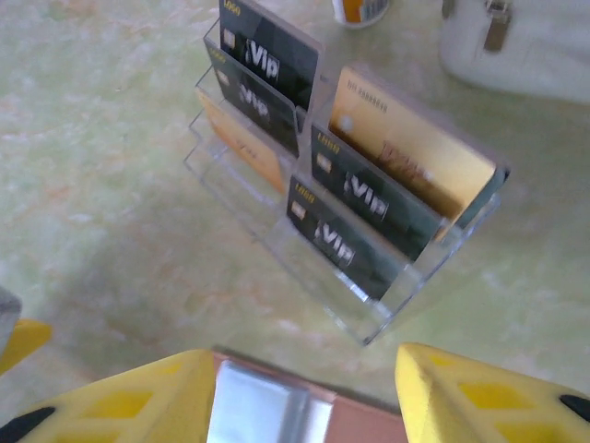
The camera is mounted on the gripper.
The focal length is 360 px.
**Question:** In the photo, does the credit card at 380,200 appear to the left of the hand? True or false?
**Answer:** false

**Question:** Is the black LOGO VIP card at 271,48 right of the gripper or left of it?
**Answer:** left

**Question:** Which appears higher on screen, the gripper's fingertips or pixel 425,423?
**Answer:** the gripper's fingertips

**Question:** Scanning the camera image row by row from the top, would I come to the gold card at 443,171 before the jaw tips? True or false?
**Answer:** true

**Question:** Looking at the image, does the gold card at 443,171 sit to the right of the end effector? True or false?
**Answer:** true

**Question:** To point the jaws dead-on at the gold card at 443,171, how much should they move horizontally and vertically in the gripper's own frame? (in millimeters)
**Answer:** 64 millimeters right; 25 millimeters up

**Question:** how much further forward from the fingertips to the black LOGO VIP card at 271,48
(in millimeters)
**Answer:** 160 millimeters

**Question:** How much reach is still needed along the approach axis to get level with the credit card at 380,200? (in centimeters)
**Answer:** 10.9 centimeters

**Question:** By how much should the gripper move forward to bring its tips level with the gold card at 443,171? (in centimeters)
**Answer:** 8.6 centimeters

